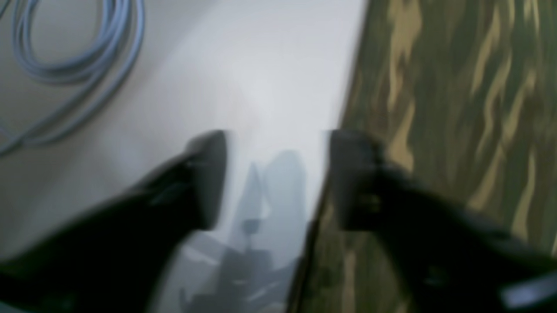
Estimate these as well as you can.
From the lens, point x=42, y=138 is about 17.3 centimetres away.
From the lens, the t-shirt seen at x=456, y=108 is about 15.1 centimetres away.
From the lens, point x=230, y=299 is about 15.3 centimetres away.
